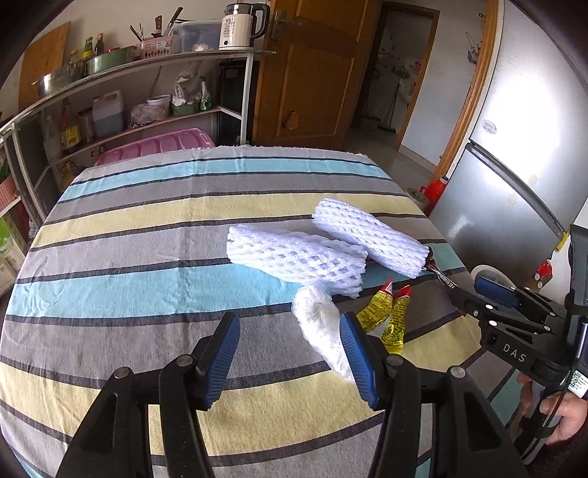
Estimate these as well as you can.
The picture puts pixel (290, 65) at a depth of 33.4 inches.
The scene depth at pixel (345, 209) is 7.9 inches.
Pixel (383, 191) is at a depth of 12.7 inches.
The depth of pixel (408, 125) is 77.4 inches.
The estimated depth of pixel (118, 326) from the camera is 5.1 inches.
